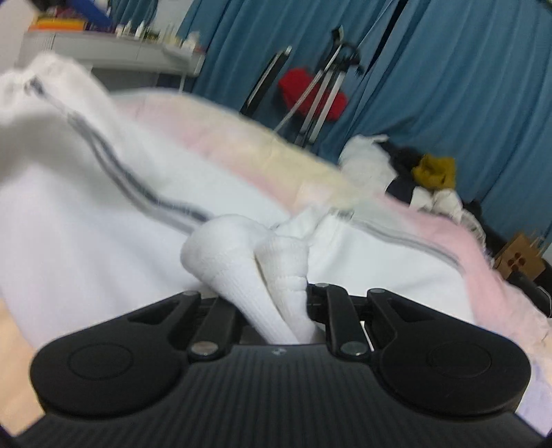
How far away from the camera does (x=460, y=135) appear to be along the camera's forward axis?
1.225 meters

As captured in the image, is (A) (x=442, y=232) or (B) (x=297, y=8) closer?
(A) (x=442, y=232)

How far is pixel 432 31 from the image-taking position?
1.048 m

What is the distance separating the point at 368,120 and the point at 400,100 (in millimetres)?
241

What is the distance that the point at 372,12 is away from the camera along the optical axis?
3.768 feet

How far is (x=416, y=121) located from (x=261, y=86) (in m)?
0.917

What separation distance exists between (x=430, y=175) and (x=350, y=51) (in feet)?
2.372

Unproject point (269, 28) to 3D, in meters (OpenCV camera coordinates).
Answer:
(-0.081, -1.229, 1.368)

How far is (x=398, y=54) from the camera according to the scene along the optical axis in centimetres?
120.0

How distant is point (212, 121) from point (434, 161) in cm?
109.1

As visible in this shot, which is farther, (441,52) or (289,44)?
(289,44)

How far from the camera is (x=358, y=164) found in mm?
1058

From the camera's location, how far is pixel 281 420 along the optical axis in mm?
37

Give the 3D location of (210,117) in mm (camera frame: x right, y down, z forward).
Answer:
(-140, -192, 470)

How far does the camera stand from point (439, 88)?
117.9cm

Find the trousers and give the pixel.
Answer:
(86, 206)

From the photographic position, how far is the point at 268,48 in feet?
4.663

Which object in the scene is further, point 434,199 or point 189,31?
point 189,31
